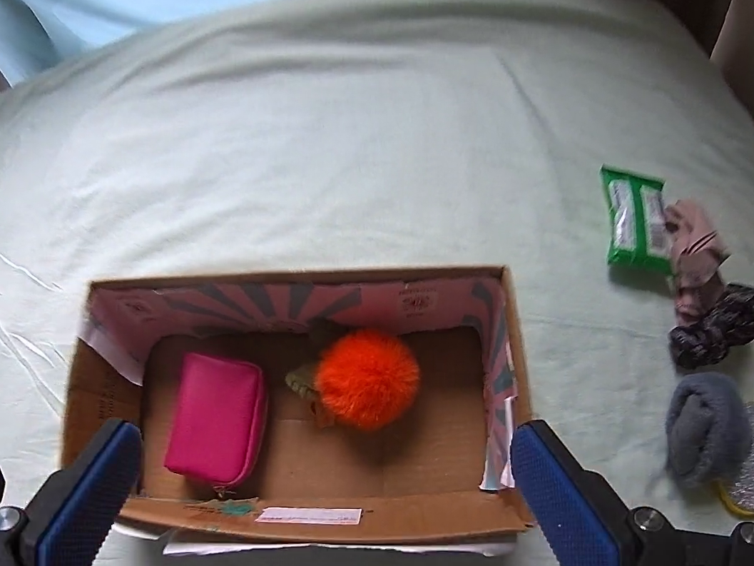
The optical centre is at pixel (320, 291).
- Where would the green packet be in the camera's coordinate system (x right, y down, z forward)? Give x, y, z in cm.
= (29.1, -6.9, 32.6)
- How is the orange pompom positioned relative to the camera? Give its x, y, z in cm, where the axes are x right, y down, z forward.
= (3.1, 5.3, 29.1)
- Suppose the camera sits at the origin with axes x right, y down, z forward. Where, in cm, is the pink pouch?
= (-7.7, 9.6, 31.5)
